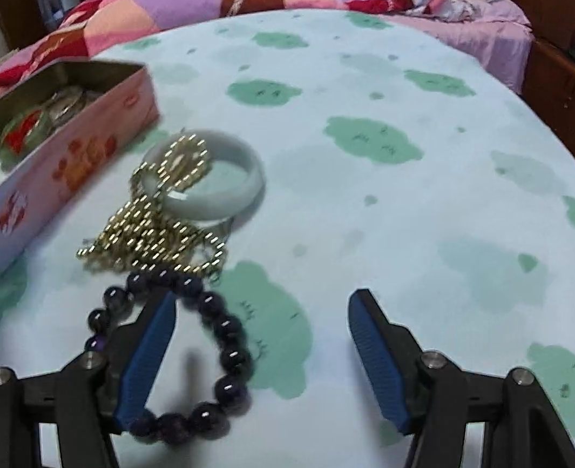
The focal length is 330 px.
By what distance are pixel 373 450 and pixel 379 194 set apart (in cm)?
13.6

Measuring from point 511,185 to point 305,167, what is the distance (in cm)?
14.2

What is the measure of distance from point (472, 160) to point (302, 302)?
15.7 centimetres

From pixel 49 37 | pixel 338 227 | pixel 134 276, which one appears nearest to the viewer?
pixel 134 276

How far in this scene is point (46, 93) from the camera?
0.259 metres

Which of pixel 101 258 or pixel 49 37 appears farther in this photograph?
pixel 49 37

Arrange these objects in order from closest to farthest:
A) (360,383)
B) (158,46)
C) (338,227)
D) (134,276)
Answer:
(360,383) → (134,276) → (338,227) → (158,46)

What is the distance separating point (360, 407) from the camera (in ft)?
0.384

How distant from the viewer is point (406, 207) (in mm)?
180

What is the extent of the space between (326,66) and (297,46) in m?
0.058

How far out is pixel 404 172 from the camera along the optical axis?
0.199 metres

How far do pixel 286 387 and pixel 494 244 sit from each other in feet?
0.432

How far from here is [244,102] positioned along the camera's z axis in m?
0.255

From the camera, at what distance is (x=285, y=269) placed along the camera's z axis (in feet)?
0.528

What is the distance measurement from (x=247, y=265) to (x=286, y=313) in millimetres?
33

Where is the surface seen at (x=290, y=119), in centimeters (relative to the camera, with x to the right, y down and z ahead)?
(0.3, -8.6, 23.8)

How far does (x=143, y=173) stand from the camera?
16.5cm

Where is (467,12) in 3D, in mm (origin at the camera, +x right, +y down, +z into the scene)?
(688, -783, 874)

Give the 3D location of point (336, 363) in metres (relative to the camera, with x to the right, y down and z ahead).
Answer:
(0.021, 0.054, 0.130)

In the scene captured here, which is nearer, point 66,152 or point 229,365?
point 229,365

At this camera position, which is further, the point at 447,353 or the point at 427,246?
the point at 427,246

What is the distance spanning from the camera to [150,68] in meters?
0.312

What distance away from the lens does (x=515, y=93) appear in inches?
41.43
